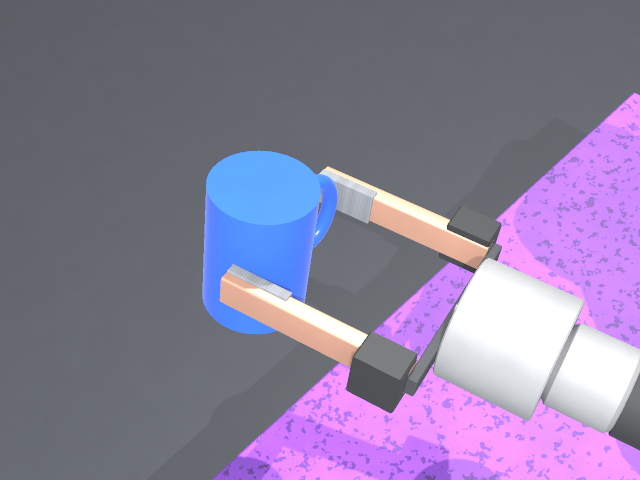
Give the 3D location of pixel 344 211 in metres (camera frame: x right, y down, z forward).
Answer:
(0.016, -0.019, 0.596)

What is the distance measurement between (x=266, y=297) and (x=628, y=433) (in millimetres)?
206

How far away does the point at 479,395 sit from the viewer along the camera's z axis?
19.98 inches

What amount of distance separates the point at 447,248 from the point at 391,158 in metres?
1.15

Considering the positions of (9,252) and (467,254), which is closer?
(467,254)

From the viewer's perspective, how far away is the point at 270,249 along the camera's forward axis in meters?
0.51

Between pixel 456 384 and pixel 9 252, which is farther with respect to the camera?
pixel 9 252

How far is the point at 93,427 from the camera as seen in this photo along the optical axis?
1.45 metres

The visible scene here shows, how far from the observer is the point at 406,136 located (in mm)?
1736

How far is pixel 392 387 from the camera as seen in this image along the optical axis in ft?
1.56

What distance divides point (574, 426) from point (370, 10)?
1466mm

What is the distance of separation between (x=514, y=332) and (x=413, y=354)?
0.05m

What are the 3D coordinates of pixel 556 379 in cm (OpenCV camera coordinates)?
(12.6, 7.4, 48.6)

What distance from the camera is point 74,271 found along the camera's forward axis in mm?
1644

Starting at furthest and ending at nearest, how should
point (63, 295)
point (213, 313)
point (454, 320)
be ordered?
point (63, 295) > point (213, 313) > point (454, 320)

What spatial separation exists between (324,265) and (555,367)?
3.610 ft

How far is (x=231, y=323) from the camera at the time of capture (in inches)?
21.86

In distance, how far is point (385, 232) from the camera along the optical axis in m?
1.61

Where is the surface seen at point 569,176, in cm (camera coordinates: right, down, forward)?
(21.2, -5.4, 77.6)

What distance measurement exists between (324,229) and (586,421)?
0.20 meters

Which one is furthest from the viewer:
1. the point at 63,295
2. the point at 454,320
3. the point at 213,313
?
the point at 63,295

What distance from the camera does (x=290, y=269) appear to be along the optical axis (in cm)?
52.9
